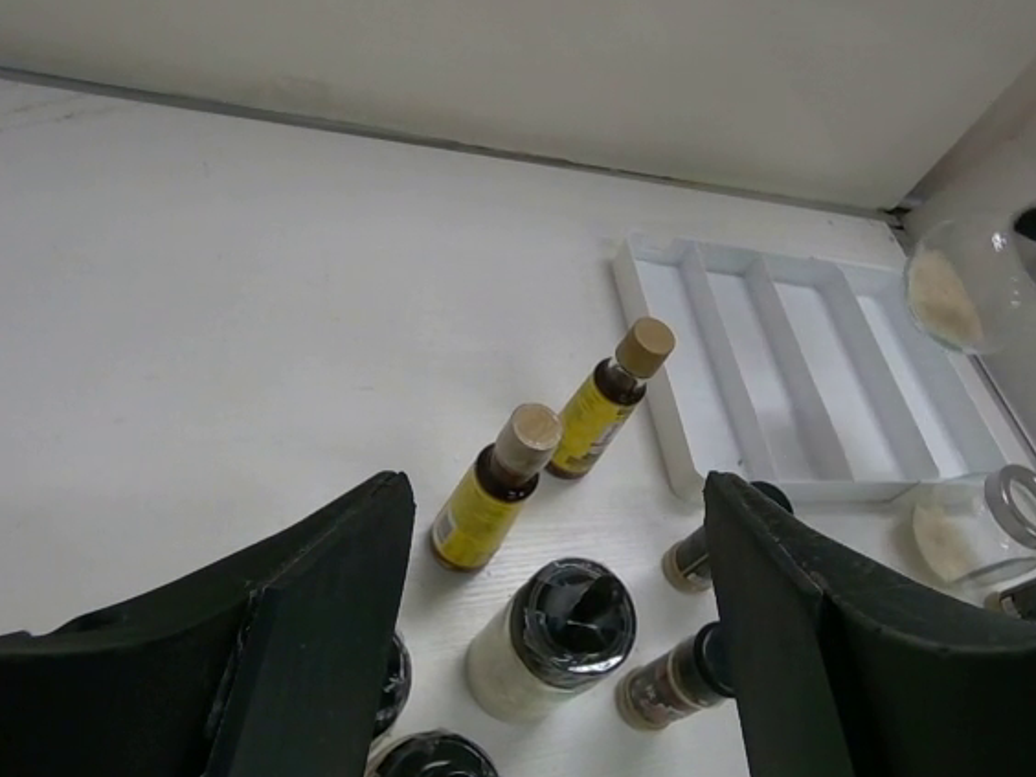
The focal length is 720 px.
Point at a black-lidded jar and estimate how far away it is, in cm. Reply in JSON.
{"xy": [684, 682], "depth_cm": 39.3}
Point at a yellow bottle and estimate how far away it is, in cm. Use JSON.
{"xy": [484, 506], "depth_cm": 39.7}
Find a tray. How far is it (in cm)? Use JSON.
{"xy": [803, 382], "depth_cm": 67.0}
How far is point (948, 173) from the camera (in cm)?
96.3
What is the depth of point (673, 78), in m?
0.715
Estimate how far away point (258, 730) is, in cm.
7.9
